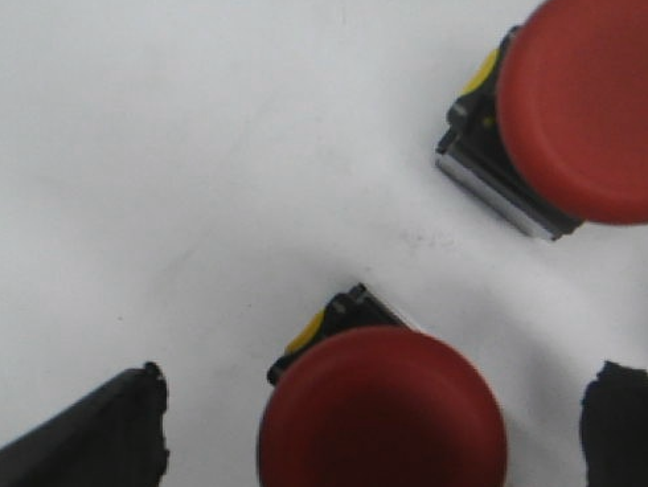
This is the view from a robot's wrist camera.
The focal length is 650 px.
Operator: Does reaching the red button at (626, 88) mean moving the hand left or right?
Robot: right
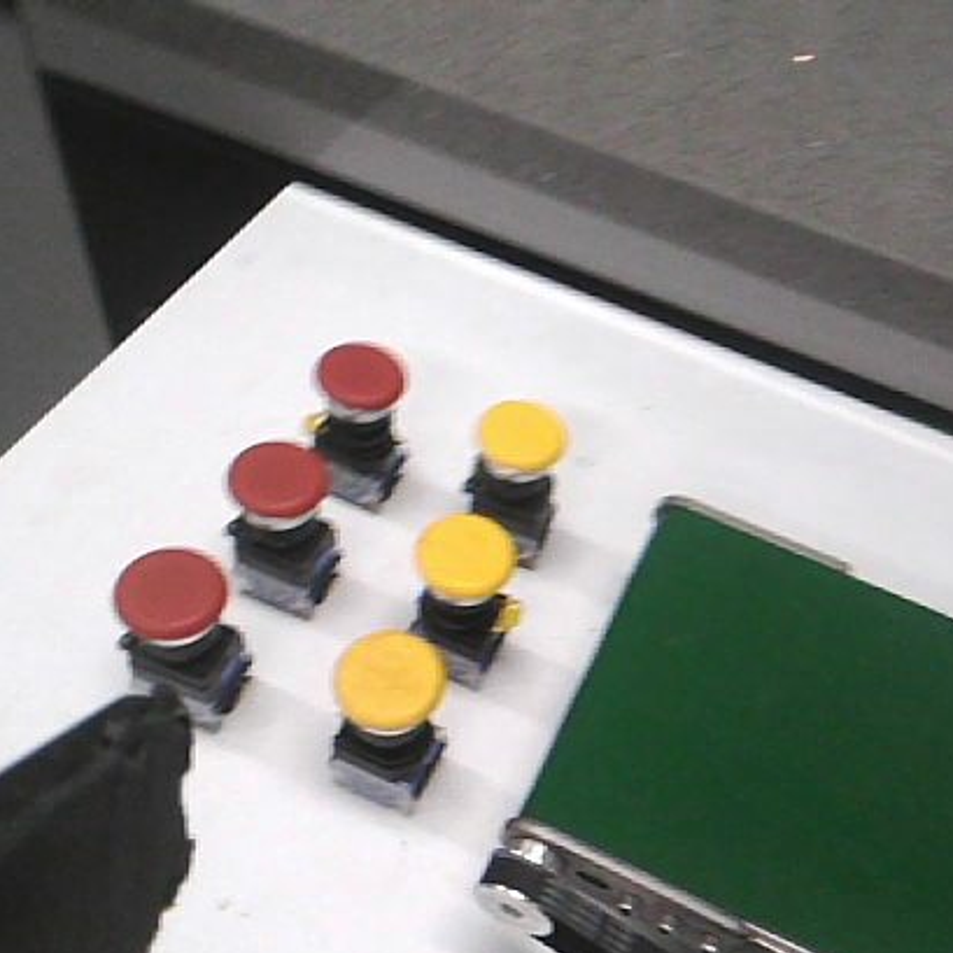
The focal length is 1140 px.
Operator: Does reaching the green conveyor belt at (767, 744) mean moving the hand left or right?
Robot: right
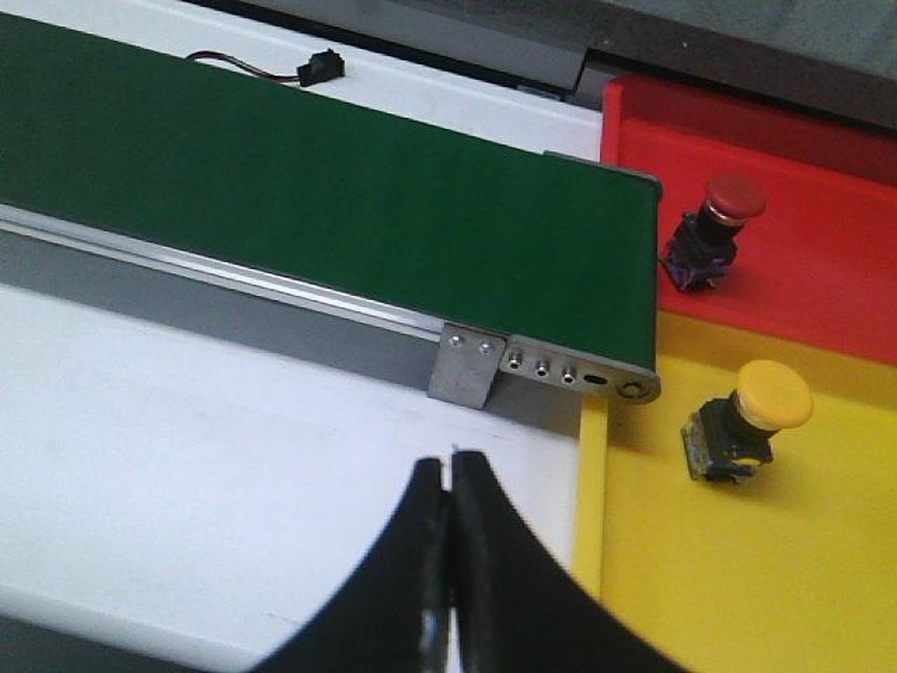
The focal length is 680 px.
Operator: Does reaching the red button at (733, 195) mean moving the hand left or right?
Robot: right
